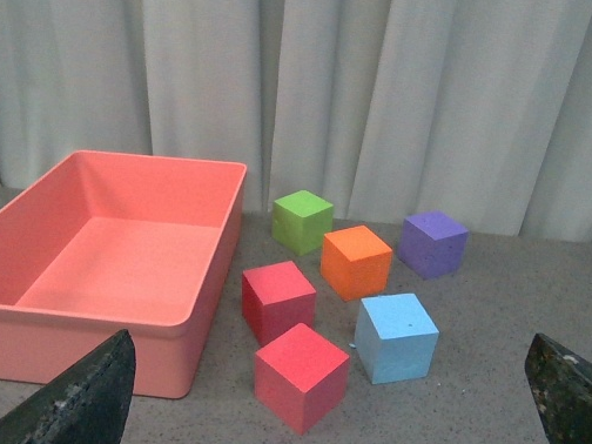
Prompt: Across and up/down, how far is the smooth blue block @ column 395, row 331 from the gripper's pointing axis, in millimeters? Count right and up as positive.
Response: (93, -204)

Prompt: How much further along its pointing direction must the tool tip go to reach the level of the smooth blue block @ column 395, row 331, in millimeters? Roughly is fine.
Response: 264

